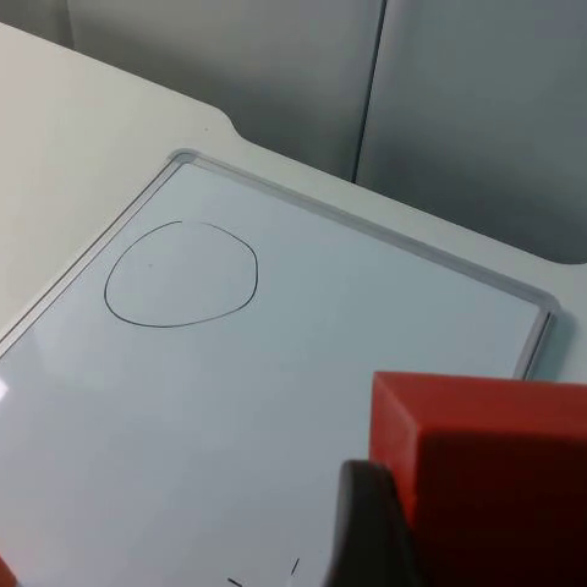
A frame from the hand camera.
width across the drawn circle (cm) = 13
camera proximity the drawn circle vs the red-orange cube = red-orange cube
